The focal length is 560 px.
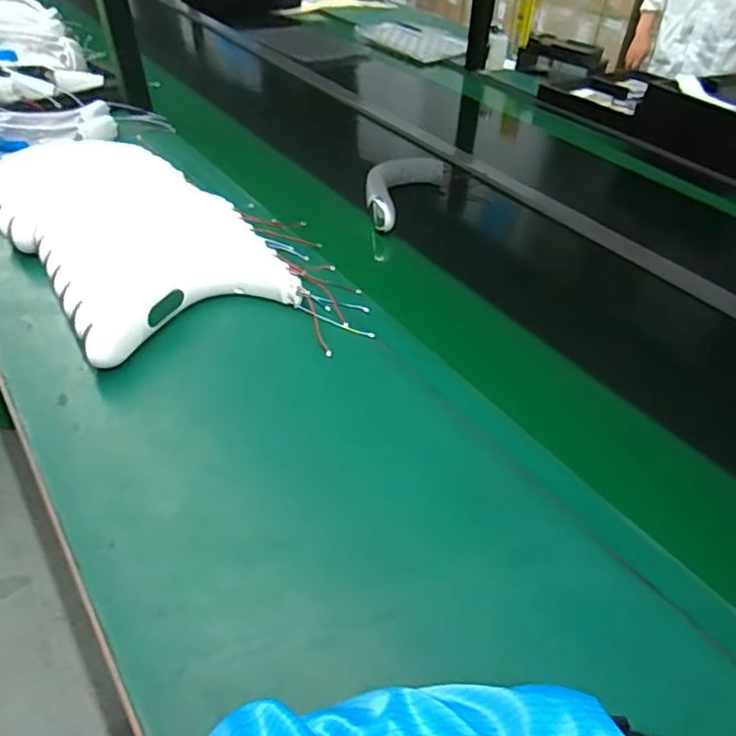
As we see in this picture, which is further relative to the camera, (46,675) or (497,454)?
(46,675)

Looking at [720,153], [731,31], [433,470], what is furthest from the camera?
[731,31]

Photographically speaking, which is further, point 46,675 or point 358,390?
point 46,675

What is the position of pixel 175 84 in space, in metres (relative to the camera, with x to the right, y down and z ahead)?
(-0.377, -0.562, 1.194)

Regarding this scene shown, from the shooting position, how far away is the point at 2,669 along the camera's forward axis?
1104 mm

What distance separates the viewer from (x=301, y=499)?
48.4cm

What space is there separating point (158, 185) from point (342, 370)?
43.7cm

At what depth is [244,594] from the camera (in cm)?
42.6

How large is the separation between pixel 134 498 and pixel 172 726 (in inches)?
7.48

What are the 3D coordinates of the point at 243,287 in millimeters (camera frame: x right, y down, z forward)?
(-146, -95, 701)

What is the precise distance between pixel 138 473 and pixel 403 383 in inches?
10.20

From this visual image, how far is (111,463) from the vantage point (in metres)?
0.519

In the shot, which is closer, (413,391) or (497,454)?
(497,454)

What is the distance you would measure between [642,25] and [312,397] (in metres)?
2.528

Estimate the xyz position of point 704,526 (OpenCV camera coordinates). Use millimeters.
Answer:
(388, 183, 606)

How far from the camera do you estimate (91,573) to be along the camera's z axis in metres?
0.437

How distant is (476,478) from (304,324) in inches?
11.22

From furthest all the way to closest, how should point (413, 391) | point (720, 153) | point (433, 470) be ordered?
point (720, 153), point (413, 391), point (433, 470)

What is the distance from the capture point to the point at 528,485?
0.485 metres

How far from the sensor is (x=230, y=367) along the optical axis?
24.43 inches

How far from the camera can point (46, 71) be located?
1.183 meters

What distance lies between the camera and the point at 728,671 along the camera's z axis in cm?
37.5

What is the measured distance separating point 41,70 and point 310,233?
0.585 m
